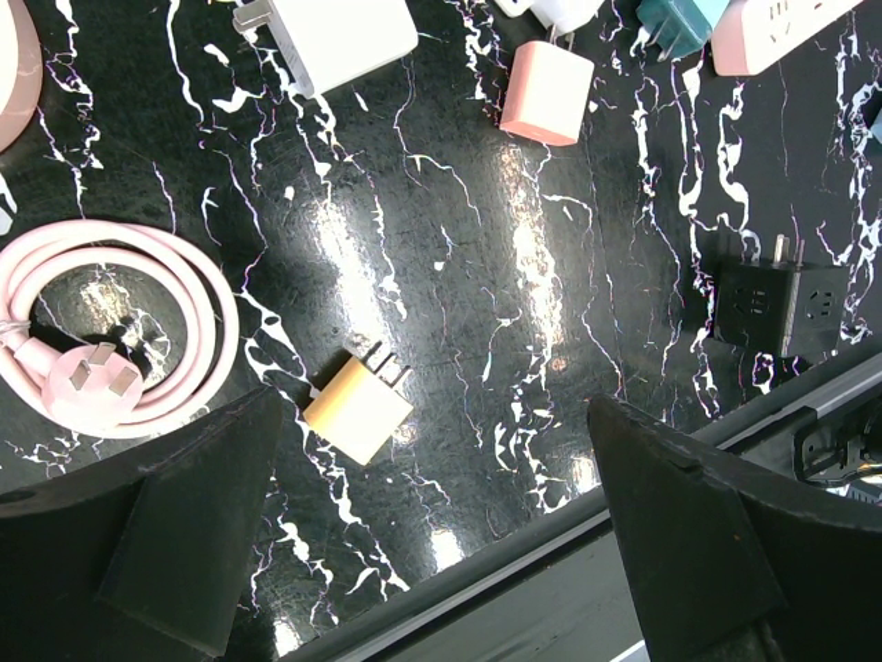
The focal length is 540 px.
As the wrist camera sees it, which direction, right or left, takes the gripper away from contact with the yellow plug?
right
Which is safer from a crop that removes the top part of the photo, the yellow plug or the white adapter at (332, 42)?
the yellow plug
